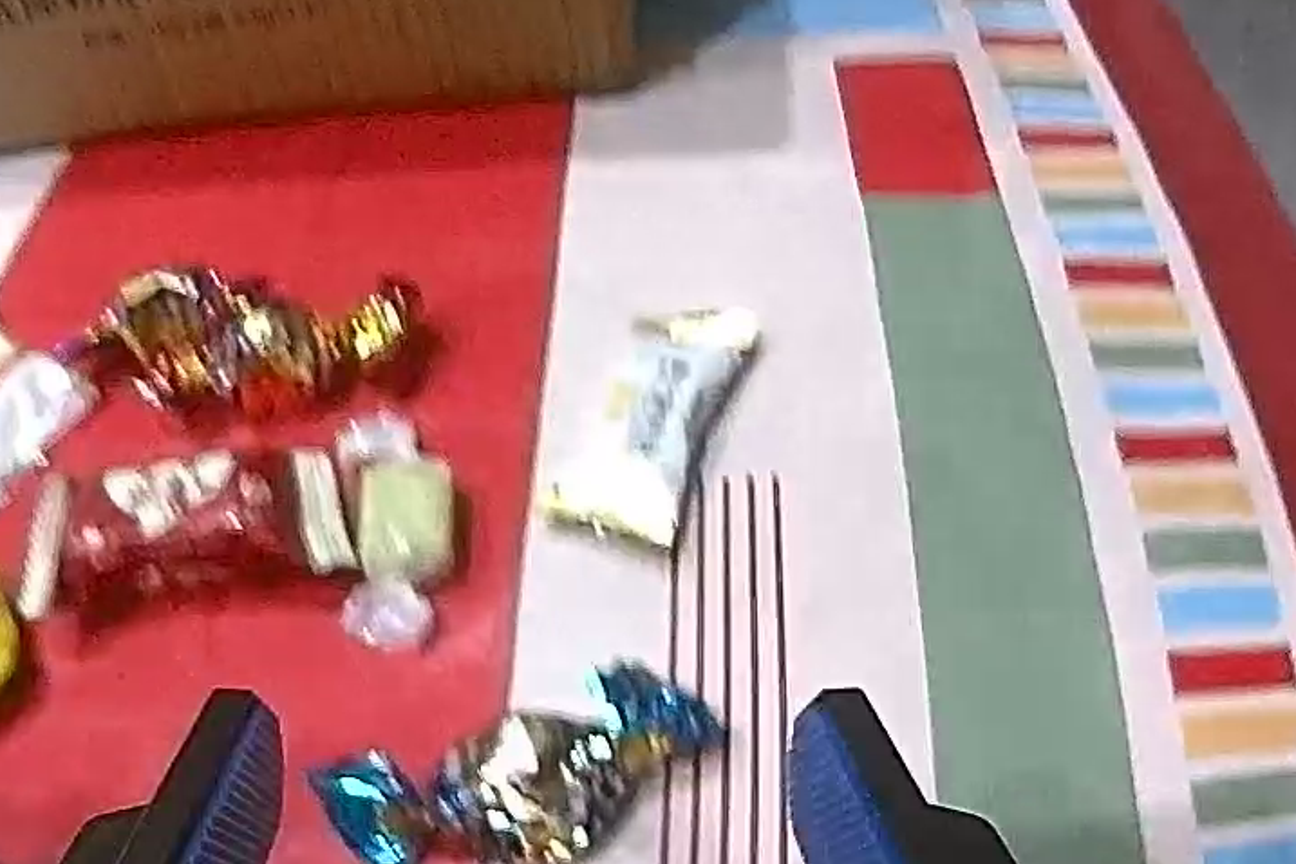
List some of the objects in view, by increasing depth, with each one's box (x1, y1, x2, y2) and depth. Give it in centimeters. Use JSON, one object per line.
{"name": "red wrapped candy", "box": [22, 446, 356, 629], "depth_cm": 19.9}
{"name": "green wrapped candy", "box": [358, 455, 455, 589], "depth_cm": 20.7}
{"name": "gold brown wrapped candy", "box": [81, 268, 425, 421], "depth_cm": 23.6}

